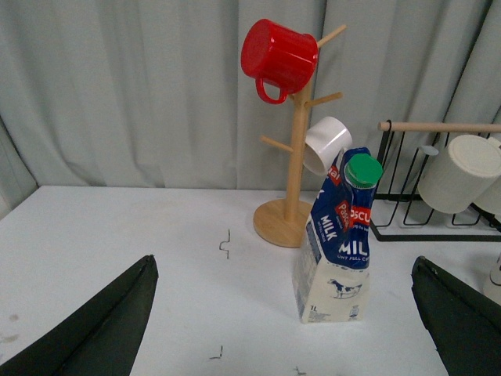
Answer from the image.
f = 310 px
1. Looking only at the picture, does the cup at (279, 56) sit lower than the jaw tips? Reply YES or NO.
NO
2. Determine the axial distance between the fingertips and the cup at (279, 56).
~30.1 cm
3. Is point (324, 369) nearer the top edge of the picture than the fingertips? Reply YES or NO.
NO
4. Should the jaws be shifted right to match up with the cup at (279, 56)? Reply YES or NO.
YES
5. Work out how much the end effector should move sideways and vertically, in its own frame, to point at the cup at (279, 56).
right: 2.4 cm; up: 2.7 cm
